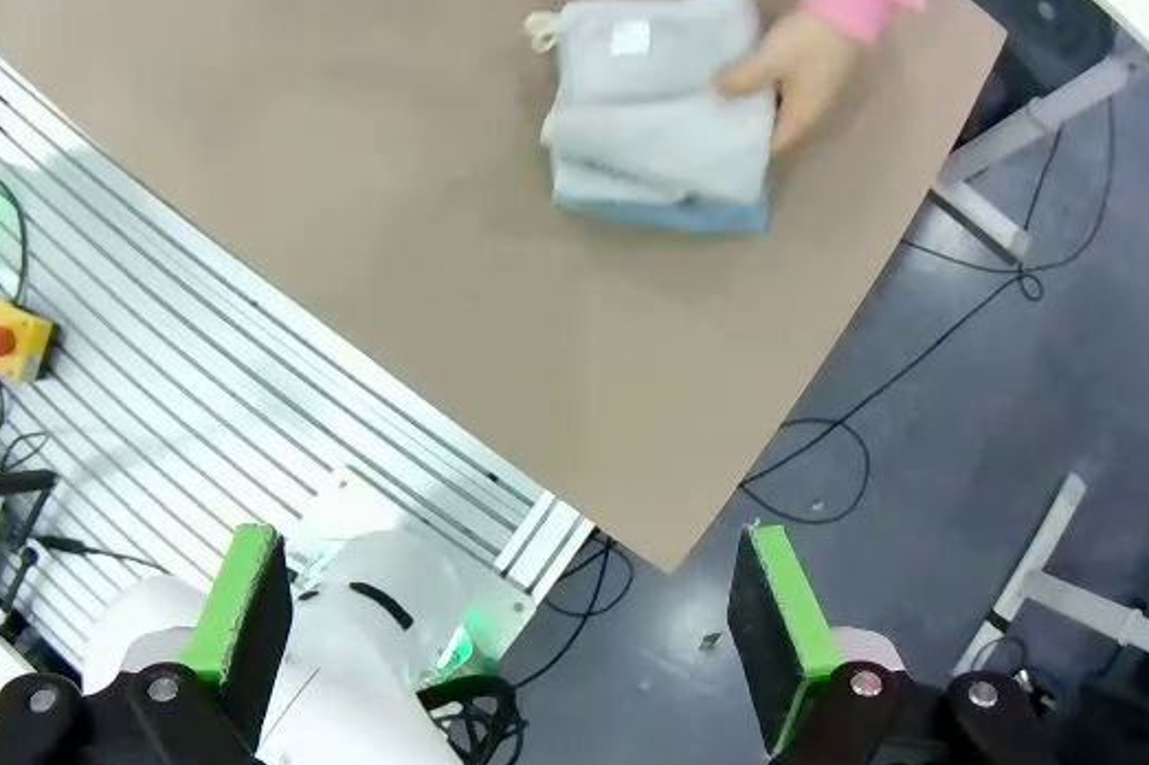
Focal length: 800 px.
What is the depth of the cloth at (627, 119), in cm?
57.8
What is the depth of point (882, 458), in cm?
146.9
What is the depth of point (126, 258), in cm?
80.9
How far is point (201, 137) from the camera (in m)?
0.670
